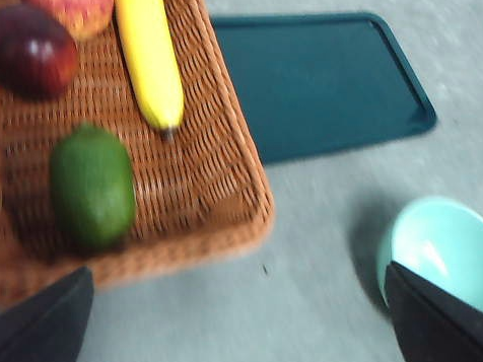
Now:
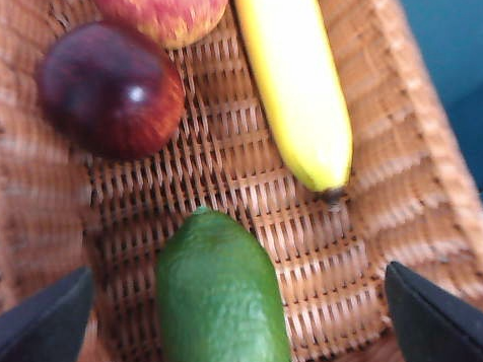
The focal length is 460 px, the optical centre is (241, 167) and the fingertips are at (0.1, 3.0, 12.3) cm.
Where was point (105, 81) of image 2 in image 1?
[30, 34]
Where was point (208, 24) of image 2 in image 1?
[97, 24]
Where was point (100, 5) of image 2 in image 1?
out of view
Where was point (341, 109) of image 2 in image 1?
[177, 78]
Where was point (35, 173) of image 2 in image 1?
out of view
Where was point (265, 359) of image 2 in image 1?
[118, 199]
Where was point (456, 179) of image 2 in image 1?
[237, 120]
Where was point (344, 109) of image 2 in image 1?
[179, 82]
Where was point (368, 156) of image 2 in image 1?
[194, 114]
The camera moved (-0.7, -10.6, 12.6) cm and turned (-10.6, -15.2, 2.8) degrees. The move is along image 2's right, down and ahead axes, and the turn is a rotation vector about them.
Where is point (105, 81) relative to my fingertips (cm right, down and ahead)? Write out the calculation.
In image 1: (30, 34)
Lens distortion: small
With the camera's turn undone = (30, 34) rotated by (10.6, 15.2, -2.8) degrees = (148, -41)
Disparity in y = -41 - 81 = -122 px
Pixels from centre = -41 - 167 = -208 px
Depth = (focal length * move down - pixels from centre * move ahead) / disparity = (460 * (-10.6) - (-208) * 12.6) / (-122) = (-4876 - (-2620.8)) / (-122) = -2255.2 / (-122) = 18.5 cm
Right of the camera = (x - centre x) * depth / focal length = (105 - 241) * 18.5 / 460 = -5.5 cm
Down from the camera = (y - centre y) * depth / focal length = (81 - 167) * 18.5 / 460 = -3.5 cm
From the fingertips = (right, down, depth) - fingertips = (-5.5, -3.5, 18.5) - (0.1, 3.0, 12.3) = (-5.6, -6.5, 6.2) cm
If I closed now, would that point be between the fingertips? no
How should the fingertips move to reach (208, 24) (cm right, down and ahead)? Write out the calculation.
In image 1: (97, 24)
Lens distortion: small
With the camera's turn undone = (97, 24) rotated by (10.6, 15.2, -2.8) degrees = (209, -62)
Disparity in y = -62 - 24 = -86 px
Pixels from centre = -62 - 167 = -229 px
Depth = (focal length * move down - pixels from centre * move ahead) / disparity = (460 * (-10.6) - (-229) * 12.6) / (-86) = (-4876 - (-2885.4)) / (-86) = -1990.6 / (-86) = 23.1 cm
Right of the camera = (x - centre x) * depth / focal length = (208 - 241) * 23.1 / 460 = -1.7 cm
Down from the camera = (y - centre y) * depth / focal length = (24 - 167) * 23.1 / 460 = -7.2 cm
From the fingertips = (right, down, depth) - fingertips = (-1.7, -7.2, 23.1) - (0.1, 3.0, 12.3) = (-1.8, -10.2, 10.8) cm
If I closed now, would that point be between the fingertips? no
